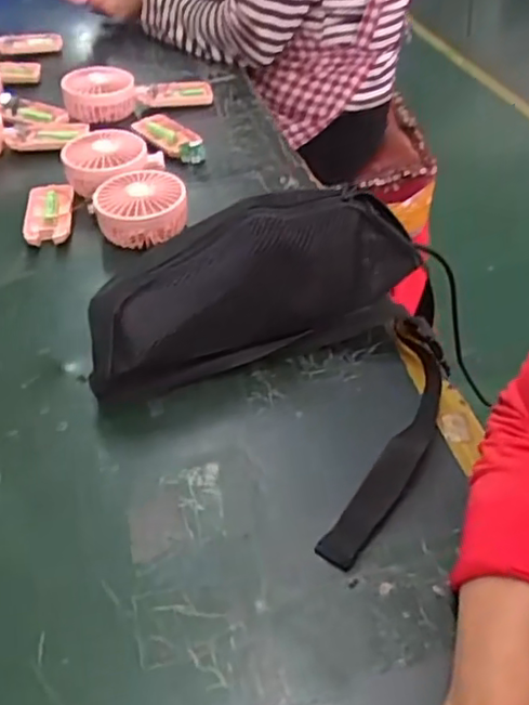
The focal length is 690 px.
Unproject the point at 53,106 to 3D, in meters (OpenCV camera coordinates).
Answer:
(-0.257, -0.299, 0.837)

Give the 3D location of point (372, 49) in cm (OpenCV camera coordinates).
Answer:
(15.2, -42.9, 99.8)

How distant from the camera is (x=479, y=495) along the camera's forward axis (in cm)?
39.8

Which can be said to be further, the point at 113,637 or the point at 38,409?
the point at 38,409

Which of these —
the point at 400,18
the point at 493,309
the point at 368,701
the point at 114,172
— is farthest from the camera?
the point at 493,309

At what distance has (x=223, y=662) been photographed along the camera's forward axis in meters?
0.379

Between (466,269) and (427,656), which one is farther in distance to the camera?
(466,269)

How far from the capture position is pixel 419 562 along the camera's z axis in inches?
16.66

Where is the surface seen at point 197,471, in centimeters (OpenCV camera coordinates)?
(-4.7, 8.3, 47.4)

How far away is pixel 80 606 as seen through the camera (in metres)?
0.402

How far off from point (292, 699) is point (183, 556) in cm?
10.8

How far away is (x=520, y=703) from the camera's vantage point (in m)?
0.308

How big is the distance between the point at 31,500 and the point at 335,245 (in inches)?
11.46

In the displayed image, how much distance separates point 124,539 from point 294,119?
30.49 inches

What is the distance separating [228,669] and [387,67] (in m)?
0.914

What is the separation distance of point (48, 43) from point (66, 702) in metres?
0.936

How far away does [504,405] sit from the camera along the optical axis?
0.431m

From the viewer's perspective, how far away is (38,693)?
368 millimetres

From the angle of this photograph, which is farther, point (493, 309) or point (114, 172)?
point (493, 309)

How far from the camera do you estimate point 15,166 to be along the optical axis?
782 millimetres

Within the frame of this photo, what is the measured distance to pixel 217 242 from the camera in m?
0.515

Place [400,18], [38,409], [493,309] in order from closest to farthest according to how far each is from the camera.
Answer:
[38,409], [400,18], [493,309]

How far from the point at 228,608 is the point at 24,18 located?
41.99 inches
